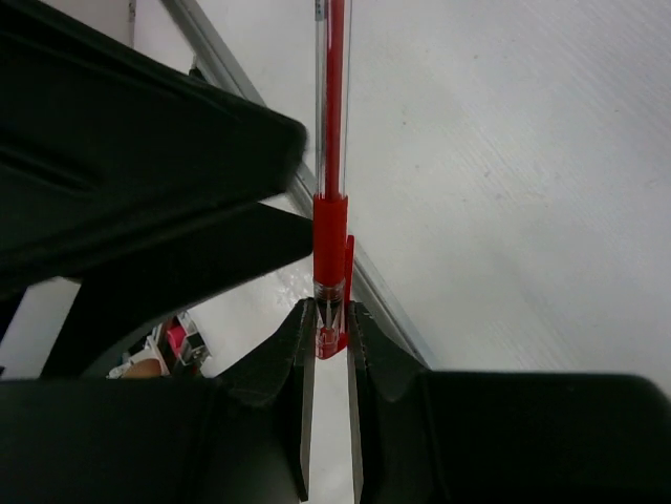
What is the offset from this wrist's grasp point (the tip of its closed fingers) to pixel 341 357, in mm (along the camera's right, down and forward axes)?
(11, 104, 333)

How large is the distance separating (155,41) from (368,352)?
0.69 meters

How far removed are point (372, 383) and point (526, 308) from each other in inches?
9.91

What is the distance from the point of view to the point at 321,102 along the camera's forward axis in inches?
4.02

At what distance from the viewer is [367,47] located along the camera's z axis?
331mm

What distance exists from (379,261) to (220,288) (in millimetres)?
256

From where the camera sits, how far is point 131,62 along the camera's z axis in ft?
0.22

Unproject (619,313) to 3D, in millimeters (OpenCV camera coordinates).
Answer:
(172, 38, 245)

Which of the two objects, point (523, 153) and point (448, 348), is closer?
point (523, 153)

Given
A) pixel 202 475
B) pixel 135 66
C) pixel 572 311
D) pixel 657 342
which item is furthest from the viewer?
pixel 572 311

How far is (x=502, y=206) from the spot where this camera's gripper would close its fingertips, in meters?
0.18

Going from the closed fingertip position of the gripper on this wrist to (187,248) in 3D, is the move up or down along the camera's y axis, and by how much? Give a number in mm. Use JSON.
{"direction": "up", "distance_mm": 22}

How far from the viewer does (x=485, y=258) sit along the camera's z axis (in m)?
0.30

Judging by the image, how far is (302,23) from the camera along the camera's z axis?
379 mm

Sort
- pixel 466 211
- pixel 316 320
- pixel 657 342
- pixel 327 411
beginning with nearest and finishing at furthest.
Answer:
pixel 316 320 → pixel 657 342 → pixel 466 211 → pixel 327 411

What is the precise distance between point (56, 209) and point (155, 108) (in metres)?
0.02

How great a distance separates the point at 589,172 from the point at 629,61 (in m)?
0.06

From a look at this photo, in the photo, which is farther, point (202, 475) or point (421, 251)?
point (421, 251)

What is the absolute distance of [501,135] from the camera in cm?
26.9

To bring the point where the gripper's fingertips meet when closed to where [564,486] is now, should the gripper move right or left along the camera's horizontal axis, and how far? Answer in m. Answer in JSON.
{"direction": "right", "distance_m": 0.016}

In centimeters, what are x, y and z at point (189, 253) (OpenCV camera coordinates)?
(-5.2, 0.1, 15.0)

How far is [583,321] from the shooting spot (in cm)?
26.2

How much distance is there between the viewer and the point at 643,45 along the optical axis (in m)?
0.20

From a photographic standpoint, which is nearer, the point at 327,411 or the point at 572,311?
the point at 572,311

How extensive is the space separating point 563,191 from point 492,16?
11.7cm

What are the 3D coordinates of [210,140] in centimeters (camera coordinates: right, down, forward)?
(-2.0, -1.8, 6.7)

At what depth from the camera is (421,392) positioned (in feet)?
0.12
